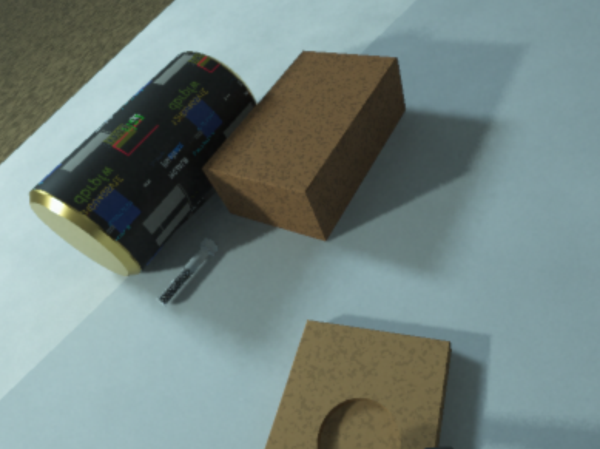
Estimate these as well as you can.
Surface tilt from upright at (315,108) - 90 deg
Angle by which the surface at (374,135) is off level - 90 deg
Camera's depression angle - 47 deg
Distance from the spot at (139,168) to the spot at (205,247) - 5 centimeters
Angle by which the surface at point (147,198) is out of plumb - 20 deg
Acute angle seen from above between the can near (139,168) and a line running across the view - 58 deg
